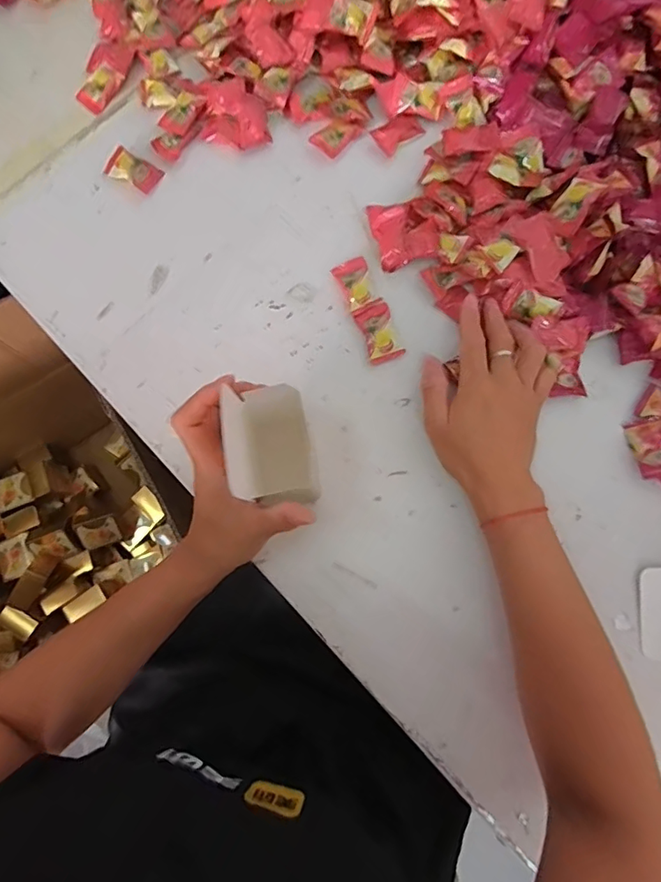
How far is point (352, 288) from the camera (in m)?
0.439
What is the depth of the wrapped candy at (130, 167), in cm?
47.9
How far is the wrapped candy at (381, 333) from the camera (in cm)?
43.8
